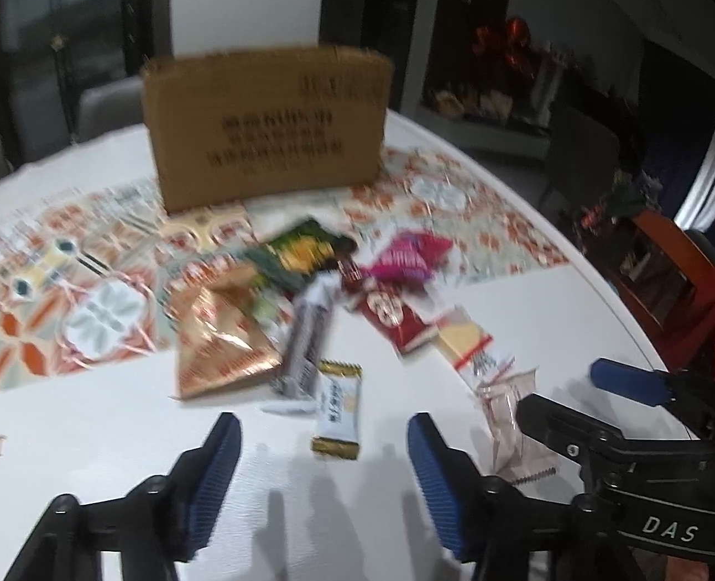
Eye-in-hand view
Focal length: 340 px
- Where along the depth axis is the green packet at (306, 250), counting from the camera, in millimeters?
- 250 millimeters.
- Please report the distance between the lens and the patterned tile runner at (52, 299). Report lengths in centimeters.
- 21.0 centimeters.
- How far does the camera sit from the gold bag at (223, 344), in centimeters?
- 17.7 centimeters.
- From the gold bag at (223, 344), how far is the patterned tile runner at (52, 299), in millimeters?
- 198 millimeters.
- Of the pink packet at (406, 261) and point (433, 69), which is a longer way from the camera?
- Point (433, 69).
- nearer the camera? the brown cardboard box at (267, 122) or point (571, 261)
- The brown cardboard box at (267, 122).
